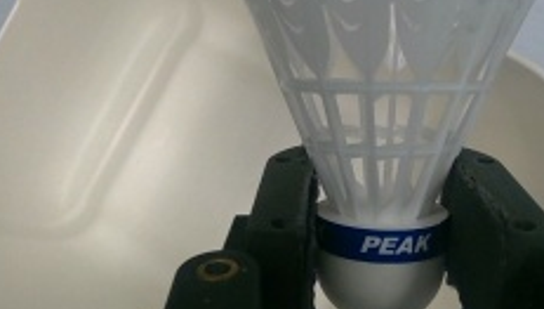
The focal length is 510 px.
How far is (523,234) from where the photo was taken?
7.1cm

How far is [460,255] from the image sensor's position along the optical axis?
87 millimetres

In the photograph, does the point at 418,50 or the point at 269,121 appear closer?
the point at 418,50

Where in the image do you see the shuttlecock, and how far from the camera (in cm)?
(382, 50), 6.6 cm

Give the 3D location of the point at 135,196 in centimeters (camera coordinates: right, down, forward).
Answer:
(-8.3, 2.6, 32.9)

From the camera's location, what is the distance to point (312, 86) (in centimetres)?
7.2

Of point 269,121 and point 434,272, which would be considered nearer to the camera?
point 434,272

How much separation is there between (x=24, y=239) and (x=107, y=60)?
0.372ft

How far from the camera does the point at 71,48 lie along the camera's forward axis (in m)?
0.298

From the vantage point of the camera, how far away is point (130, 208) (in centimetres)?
32.9

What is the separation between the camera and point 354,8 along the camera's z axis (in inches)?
2.52

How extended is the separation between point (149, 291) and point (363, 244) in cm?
25.8

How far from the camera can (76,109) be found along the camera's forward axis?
12.66 inches

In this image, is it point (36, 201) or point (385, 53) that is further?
point (36, 201)

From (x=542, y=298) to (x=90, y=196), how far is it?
303mm

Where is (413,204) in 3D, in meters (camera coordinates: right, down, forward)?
(0.023, 0.008, 0.080)

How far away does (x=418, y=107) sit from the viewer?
0.071 metres

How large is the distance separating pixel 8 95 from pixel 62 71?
0.031 m
